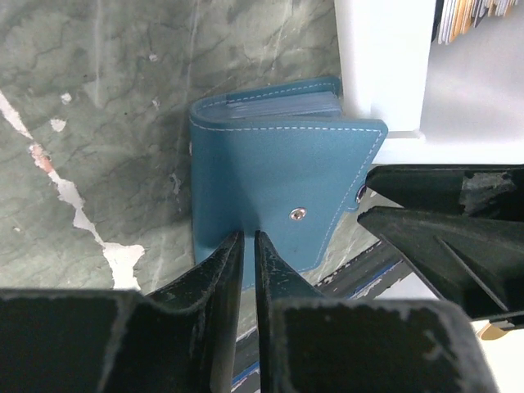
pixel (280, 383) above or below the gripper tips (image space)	below
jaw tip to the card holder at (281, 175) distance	1.4 inches
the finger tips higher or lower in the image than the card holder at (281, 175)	lower
